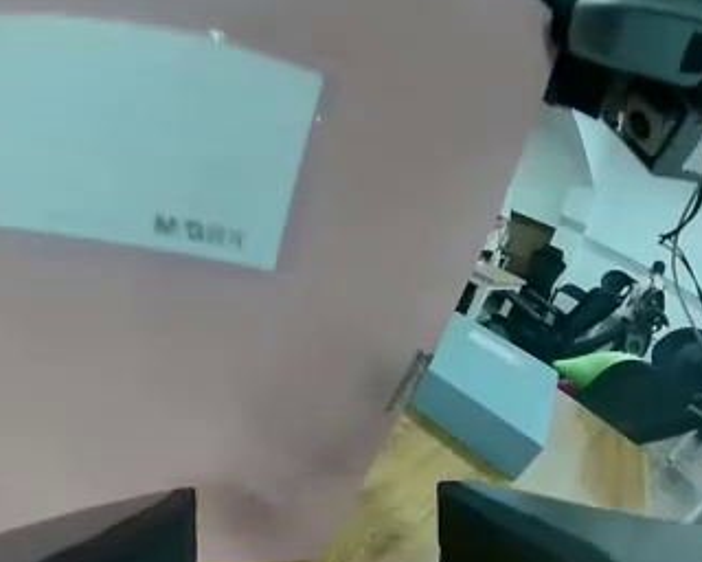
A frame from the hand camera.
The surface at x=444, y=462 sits 33.0 cm from the camera.
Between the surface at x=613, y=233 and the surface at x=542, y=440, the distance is 524.5 cm.
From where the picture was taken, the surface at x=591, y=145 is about 311.9 cm away.
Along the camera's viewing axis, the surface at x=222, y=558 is 15.4 cm out.
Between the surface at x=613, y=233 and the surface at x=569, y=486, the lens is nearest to the surface at x=569, y=486.
